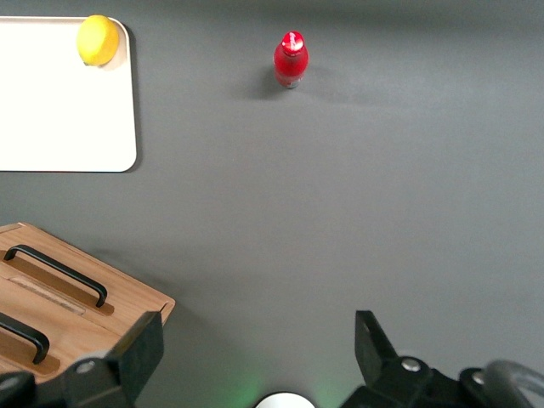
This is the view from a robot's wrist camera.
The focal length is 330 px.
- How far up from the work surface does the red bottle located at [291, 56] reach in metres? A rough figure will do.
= 0.16
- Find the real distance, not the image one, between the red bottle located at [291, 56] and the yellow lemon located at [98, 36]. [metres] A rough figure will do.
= 0.33
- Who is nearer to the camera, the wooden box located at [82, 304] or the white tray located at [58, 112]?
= wooden box
